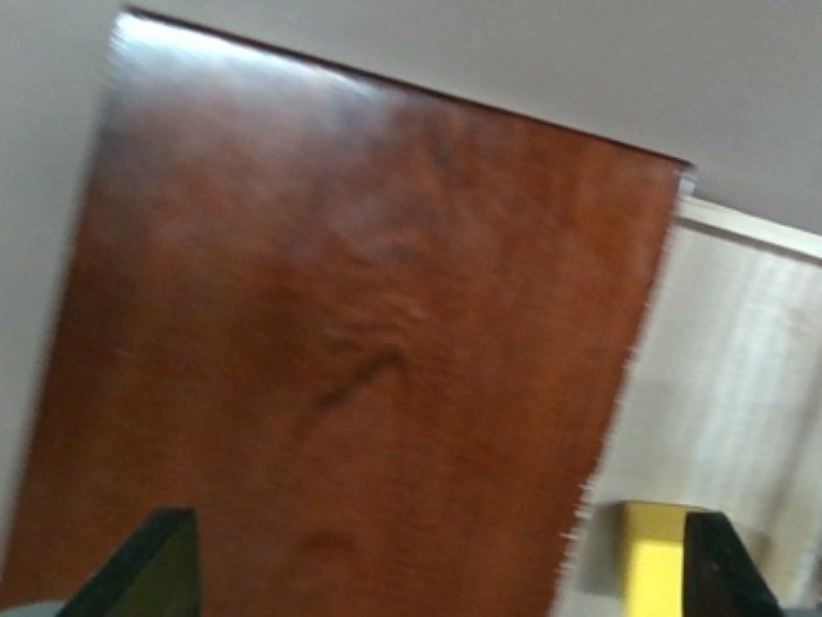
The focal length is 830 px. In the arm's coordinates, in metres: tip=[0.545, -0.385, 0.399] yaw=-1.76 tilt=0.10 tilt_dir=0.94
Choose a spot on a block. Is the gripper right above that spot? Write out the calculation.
Block: pixel (654, 569)
Spot straight below the gripper: (508, 365)
Error right in the image ~ 0.067 m
Error up in the image ~ -0.108 m
Image right, in the arm's axes = (cos(yaw), sin(yaw)) = (cos(-1.76), sin(-1.76)) = (-0.188, -0.982)
Image up, in the arm's axes = (-sin(yaw), cos(yaw)) = (0.982, -0.188)
Move = error right * image right + error up * image up = 0.067 * (-0.188, -0.982) + (-0.108) * (0.982, -0.188) = (-0.119, -0.045) m
New position = tip + move = (0.545, -0.385) + (-0.119, -0.045) = (0.426, -0.430) m
Length of the move = sqrt((-0.119)**2 + (-0.045)**2) = 0.127 m
Lined up (within 0.02 m)? 0.127 >= 0.02, so no
